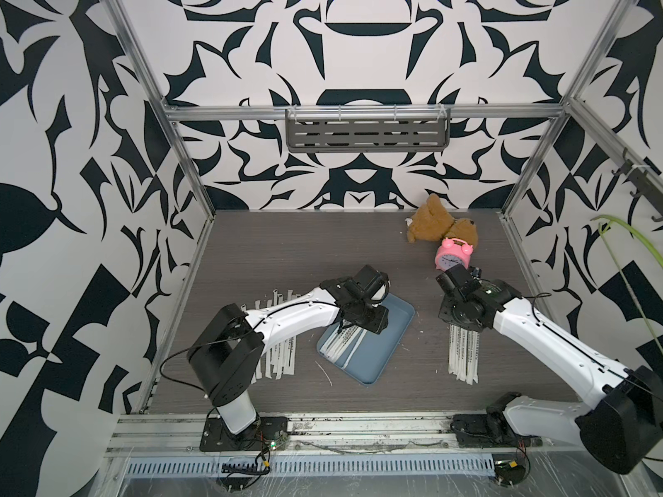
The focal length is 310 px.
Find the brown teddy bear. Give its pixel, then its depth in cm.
(432, 222), 107.6 cm
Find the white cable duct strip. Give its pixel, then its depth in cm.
(463, 463), 72.1 cm
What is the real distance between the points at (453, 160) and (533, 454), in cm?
87.2
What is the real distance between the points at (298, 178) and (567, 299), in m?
0.964
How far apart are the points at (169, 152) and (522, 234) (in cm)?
127.8
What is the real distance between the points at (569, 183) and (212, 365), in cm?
105.6
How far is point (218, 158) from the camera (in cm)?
108.6
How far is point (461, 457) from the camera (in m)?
0.729
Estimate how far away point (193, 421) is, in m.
0.783
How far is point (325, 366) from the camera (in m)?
0.857
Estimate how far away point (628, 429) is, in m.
0.399
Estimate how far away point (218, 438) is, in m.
0.742
